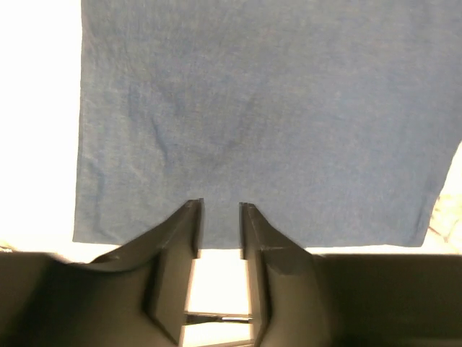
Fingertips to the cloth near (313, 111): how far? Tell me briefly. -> Approximately 203 mm.
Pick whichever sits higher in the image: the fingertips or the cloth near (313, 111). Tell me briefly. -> In the image, the cloth near (313, 111) appears higher than the fingertips.
